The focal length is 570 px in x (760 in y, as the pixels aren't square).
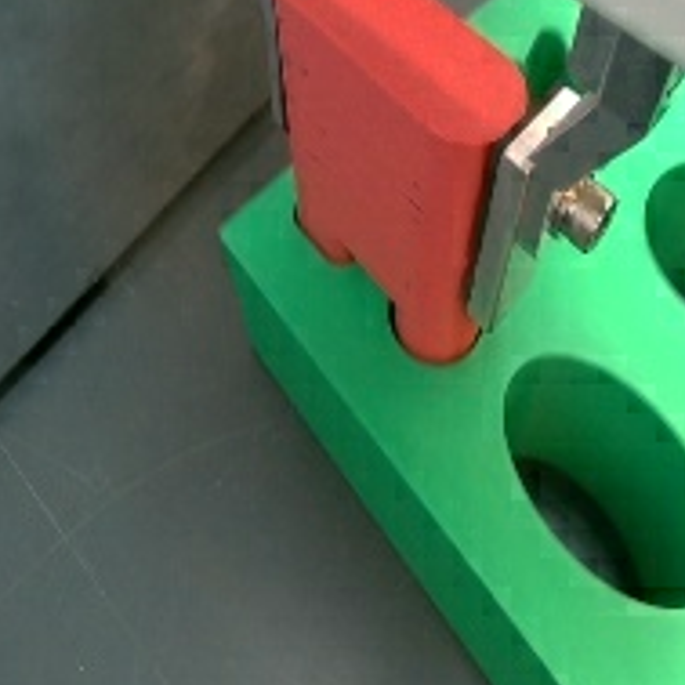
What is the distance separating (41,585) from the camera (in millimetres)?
187

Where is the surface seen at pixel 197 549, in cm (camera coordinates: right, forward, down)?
(-4.7, 18.9, 5.0)

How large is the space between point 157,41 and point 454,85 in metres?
0.17

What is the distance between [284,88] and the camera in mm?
152

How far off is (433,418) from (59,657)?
12.7cm

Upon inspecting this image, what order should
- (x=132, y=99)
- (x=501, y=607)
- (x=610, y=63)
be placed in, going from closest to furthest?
(x=610, y=63) < (x=501, y=607) < (x=132, y=99)

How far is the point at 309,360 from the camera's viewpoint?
0.526ft

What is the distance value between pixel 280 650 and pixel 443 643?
0.160 feet

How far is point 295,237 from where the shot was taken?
175 millimetres

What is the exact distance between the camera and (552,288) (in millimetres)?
160

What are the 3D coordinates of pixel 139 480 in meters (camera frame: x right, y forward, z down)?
(-0.070, 0.200, 0.036)

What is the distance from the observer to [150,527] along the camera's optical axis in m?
0.19

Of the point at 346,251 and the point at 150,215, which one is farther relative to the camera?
the point at 150,215

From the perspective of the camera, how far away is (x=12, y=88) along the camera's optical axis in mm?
211

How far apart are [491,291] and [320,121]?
53 mm

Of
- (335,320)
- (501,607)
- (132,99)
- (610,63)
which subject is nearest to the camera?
(610,63)

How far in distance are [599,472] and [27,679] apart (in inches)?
7.12

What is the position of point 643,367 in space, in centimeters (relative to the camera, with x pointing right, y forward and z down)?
(8.0, 14.8, 0.5)

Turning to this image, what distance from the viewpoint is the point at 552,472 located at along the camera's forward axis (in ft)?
0.62

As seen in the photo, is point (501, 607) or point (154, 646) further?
point (154, 646)

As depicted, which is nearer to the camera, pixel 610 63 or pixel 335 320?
pixel 610 63

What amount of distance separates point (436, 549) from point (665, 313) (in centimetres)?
8.0

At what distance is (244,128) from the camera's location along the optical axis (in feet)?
0.88
